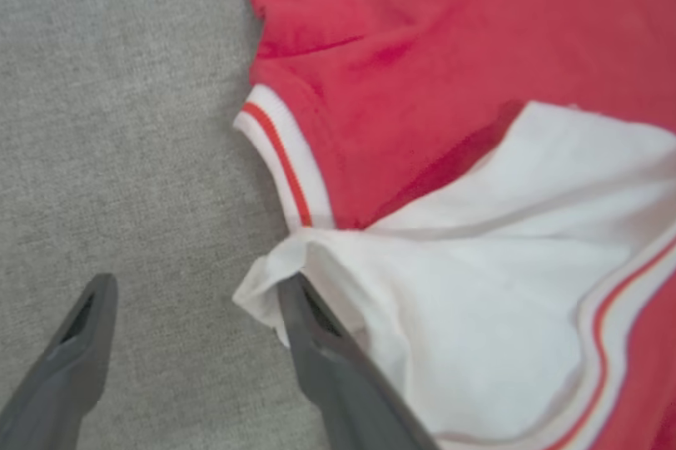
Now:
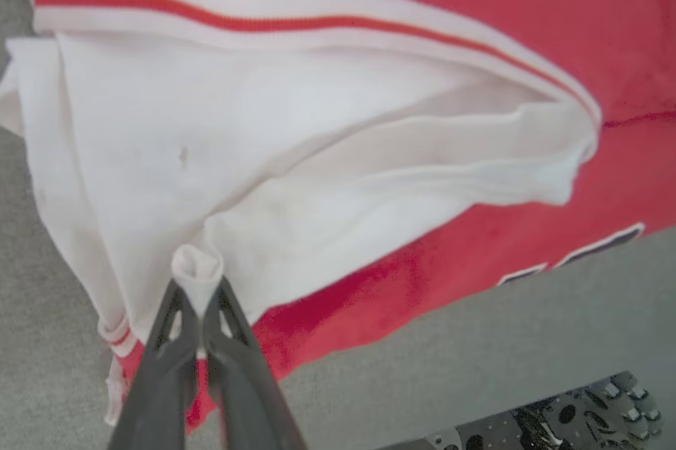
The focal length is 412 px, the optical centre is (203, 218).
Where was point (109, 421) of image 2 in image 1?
out of view
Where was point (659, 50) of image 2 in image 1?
out of view
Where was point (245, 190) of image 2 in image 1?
out of view
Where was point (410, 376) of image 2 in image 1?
out of view
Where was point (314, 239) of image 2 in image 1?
out of view
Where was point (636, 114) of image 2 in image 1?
out of view
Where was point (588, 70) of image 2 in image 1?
out of view
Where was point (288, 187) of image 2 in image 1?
out of view
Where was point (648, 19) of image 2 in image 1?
out of view
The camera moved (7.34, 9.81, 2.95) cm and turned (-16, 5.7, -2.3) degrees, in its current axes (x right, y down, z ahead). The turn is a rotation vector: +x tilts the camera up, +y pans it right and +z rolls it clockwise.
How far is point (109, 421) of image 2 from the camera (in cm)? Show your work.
Same point in image 1: out of view, so can't triangulate
Depth ≈ 15.4 cm
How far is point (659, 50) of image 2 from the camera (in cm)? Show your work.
Same point in image 1: out of view, so can't triangulate
Depth ≈ 13.5 cm
